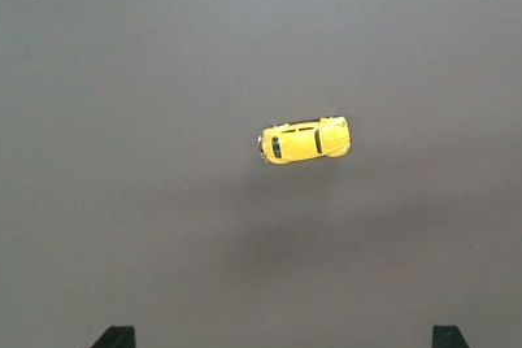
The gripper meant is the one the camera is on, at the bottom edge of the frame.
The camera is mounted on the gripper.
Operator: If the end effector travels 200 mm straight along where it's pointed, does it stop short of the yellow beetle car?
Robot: Yes.
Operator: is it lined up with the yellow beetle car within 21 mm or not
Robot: No.
